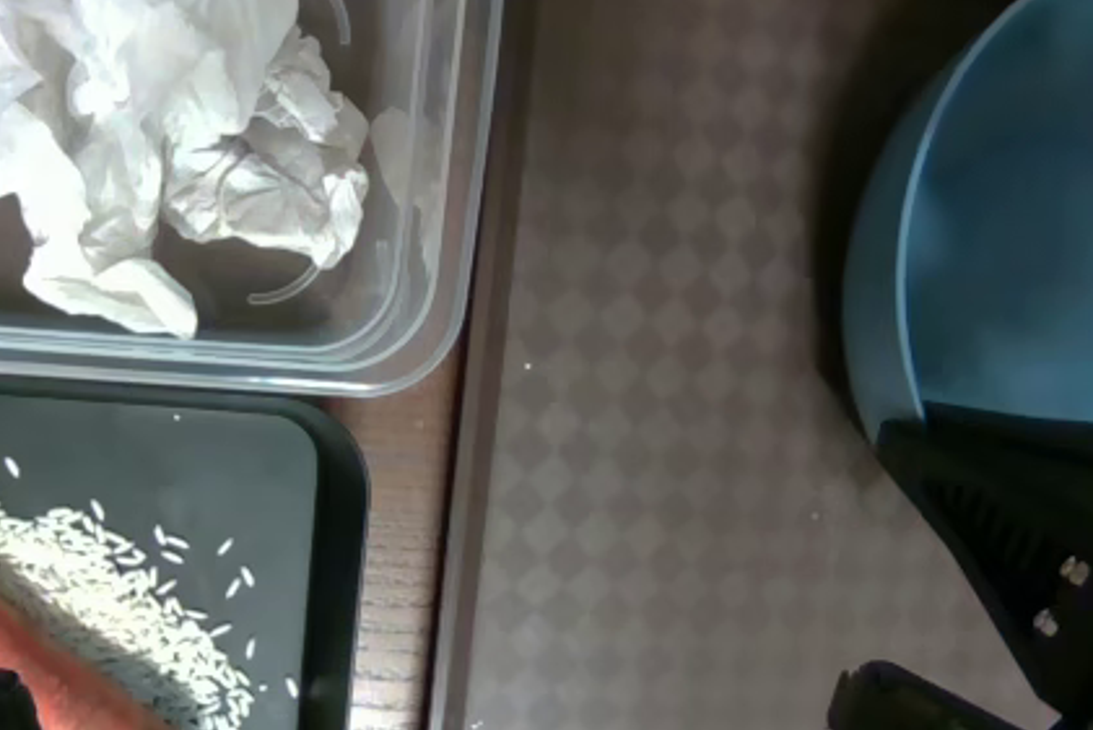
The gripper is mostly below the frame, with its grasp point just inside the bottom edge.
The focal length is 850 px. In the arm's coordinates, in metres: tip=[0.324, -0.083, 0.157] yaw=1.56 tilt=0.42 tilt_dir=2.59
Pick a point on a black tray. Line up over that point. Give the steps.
Black tray: at (224, 466)
Spot straight below the gripper: (305, 474)
Gap right in the image: about -0.024 m
Gap up in the image: about 0.004 m
Image right, in the arm's axes = (cos(yaw), sin(yaw)) = (cos(1.56), sin(1.56)) = (0.011, 1.000)
Image up, in the arm's axes = (-sin(yaw), cos(yaw)) = (-1.000, 0.011)
Move = gap right * image right + gap up * image up = -0.024 * (0.011, 1.000) + 0.004 * (-1.000, 0.011) = (-0.004, -0.024) m
Target = tip + move = (0.324, -0.083) + (-0.004, -0.024) = (0.320, -0.107) m
Distance to move = sqrt((-0.004)^2 + (-0.024)^2) = 0.024 m
Lined up before moving (within 0.02 m)? 0.024 >= 0.02, so no
